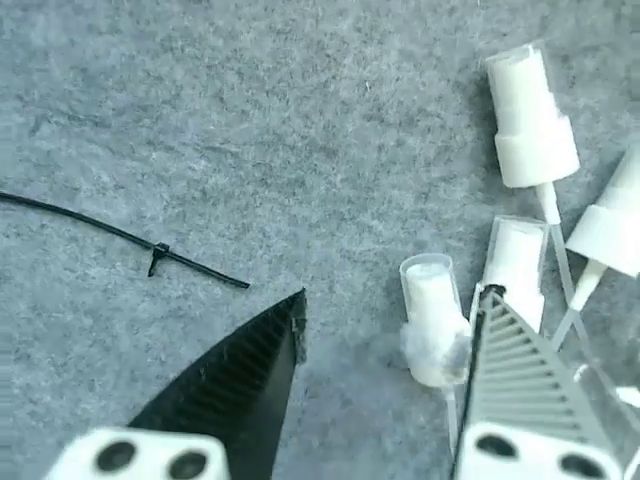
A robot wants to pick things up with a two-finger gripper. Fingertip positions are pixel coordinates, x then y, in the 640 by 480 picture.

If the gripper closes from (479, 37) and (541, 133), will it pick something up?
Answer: No

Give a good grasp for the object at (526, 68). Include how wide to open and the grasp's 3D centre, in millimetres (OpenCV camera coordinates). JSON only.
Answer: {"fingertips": [[453, 136], [581, 100]], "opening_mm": 42, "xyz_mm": [65, -40, 149]}

